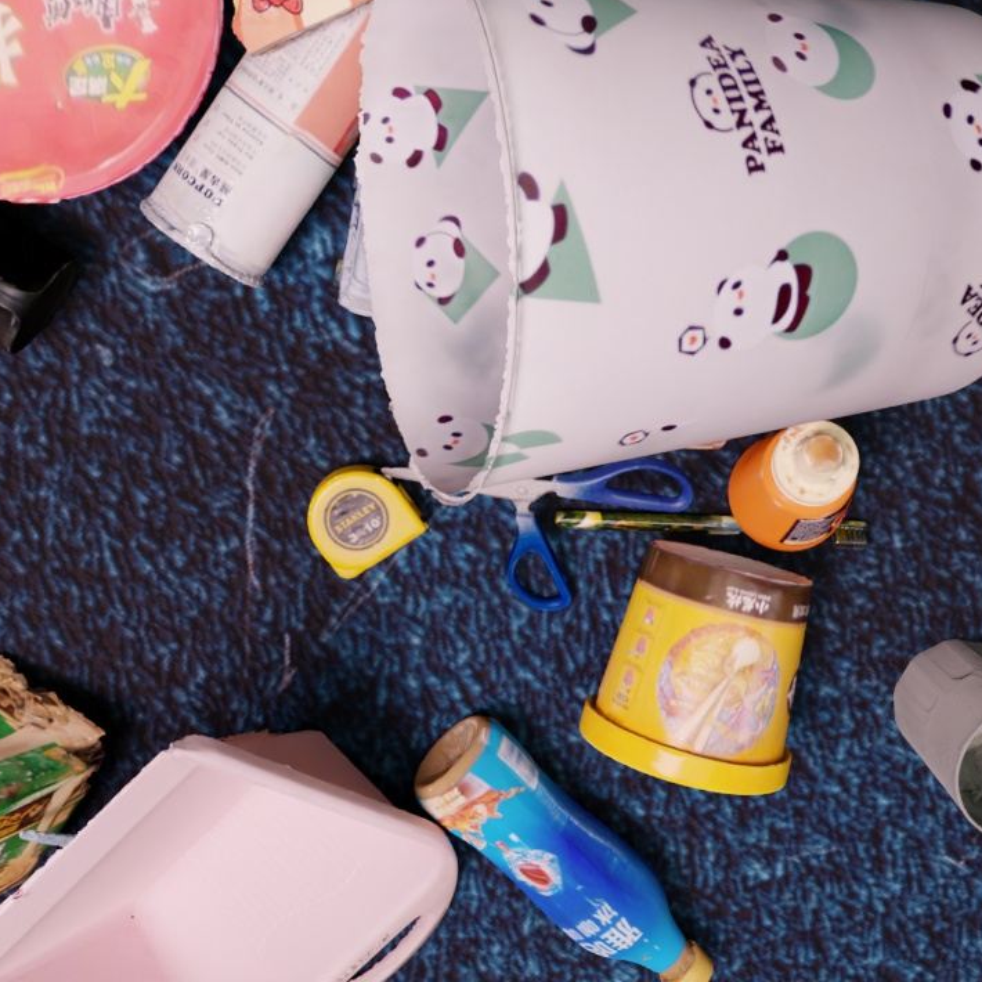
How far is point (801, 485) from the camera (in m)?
0.627
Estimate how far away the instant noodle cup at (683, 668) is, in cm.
70.6
